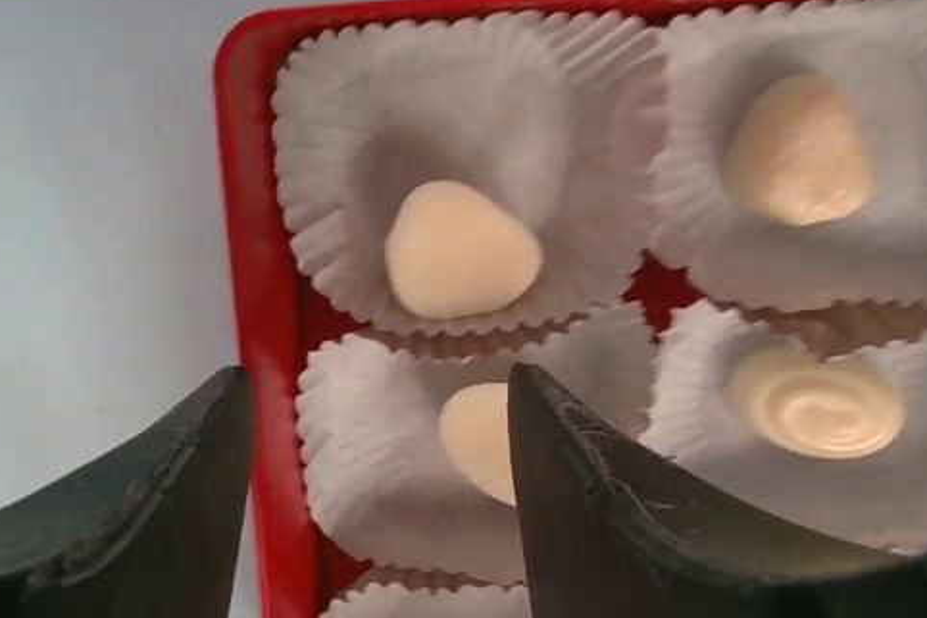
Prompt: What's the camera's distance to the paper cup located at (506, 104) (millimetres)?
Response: Approximately 191 mm.

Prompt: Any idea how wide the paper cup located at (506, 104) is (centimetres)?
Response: Approximately 8.4 cm.

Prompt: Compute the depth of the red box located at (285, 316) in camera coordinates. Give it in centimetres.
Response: Approximately 20.2 cm.

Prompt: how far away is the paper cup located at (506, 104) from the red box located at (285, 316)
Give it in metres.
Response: Approximately 0.073 m.

